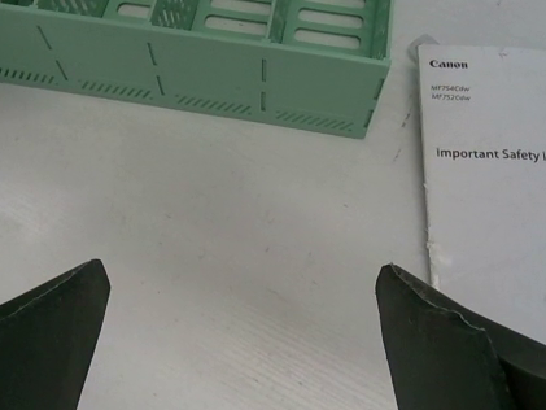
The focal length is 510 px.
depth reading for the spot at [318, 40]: 44 cm
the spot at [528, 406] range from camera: 7 cm
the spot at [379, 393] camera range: 33 cm
